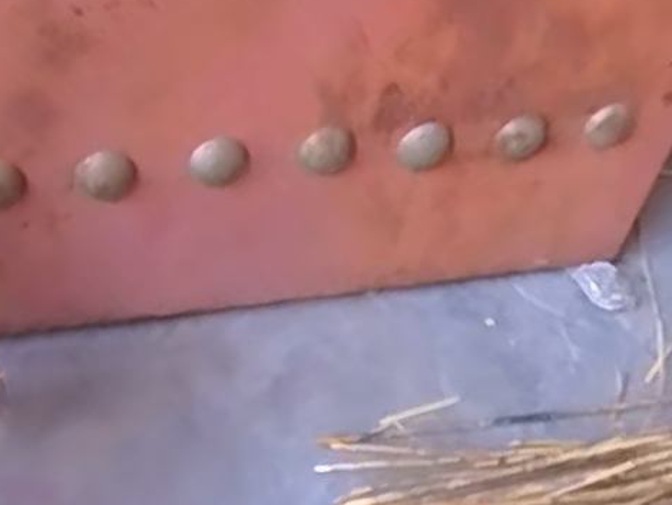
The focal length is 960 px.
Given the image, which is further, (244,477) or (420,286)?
(420,286)

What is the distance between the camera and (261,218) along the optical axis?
107.5 cm

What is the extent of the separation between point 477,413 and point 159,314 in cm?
39.0

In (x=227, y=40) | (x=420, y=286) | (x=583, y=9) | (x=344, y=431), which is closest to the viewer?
(x=227, y=40)

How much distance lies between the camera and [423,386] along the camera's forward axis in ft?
3.874

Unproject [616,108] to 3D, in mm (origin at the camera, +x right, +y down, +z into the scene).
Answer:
(319, -167, 1137)

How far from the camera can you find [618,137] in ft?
3.847

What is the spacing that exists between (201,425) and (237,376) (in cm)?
7.9

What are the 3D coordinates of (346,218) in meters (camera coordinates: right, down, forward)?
(0.010, -0.040, 1.123)

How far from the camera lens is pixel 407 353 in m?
1.205

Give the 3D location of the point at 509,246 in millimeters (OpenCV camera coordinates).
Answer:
(218, -10, 1262)

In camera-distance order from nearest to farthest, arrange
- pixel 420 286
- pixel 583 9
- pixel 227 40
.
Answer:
pixel 227 40 → pixel 583 9 → pixel 420 286

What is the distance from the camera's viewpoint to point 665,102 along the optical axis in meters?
1.155

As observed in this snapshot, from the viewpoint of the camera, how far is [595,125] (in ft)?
3.764

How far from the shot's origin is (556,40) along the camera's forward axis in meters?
1.023

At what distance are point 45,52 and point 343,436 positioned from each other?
54.0 cm

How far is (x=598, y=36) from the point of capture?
1.042 metres

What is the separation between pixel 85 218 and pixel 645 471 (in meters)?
0.649

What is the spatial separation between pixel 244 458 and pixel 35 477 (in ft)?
0.738

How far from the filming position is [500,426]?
1.155 meters

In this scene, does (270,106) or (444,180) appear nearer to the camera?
(270,106)

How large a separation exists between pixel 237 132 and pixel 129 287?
238mm

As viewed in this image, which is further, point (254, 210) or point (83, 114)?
point (254, 210)
